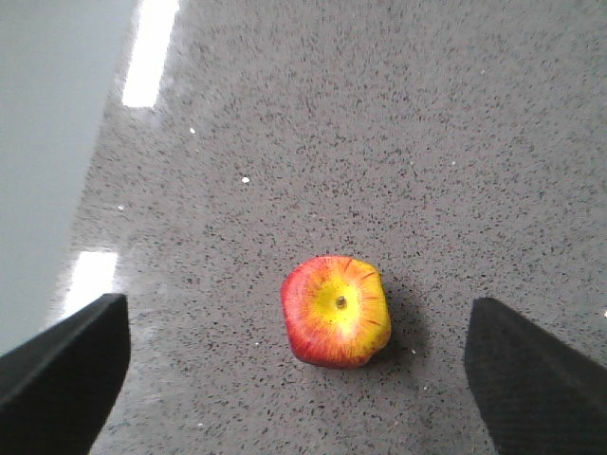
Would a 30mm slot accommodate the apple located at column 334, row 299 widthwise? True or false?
false
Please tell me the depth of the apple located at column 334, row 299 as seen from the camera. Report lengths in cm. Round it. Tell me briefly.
The camera sees the apple located at column 334, row 299 at a depth of 27cm.
